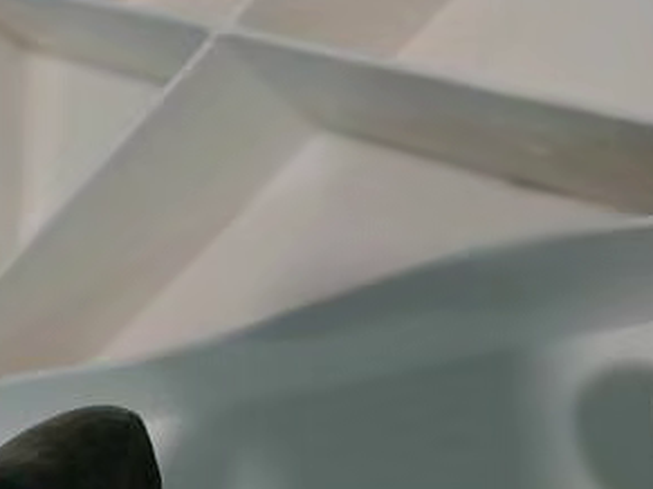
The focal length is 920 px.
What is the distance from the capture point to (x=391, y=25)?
0.578 ft

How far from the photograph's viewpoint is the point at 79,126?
0.205 m

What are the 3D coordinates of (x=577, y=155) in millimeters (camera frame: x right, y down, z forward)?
(40, -14, 145)

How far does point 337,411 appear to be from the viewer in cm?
15.4

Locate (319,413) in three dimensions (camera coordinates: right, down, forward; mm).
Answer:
(-1, 29, 156)

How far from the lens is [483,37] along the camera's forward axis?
168 mm

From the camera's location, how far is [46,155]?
0.208 m

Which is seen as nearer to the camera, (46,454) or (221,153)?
(46,454)

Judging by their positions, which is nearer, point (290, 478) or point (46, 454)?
point (46, 454)

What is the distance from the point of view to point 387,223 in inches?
6.46

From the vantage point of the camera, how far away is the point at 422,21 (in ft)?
0.586

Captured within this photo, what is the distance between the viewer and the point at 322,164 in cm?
17.4

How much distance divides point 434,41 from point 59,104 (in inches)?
3.49

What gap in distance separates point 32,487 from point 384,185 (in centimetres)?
10.3

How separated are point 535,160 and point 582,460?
0.162ft

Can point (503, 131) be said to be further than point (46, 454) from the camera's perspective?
Yes

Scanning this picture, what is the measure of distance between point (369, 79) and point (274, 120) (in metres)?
0.023

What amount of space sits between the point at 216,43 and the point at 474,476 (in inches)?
3.54

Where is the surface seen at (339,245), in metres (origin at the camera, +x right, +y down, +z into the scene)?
(0.003, 0.000, 0.167)

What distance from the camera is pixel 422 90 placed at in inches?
6.16
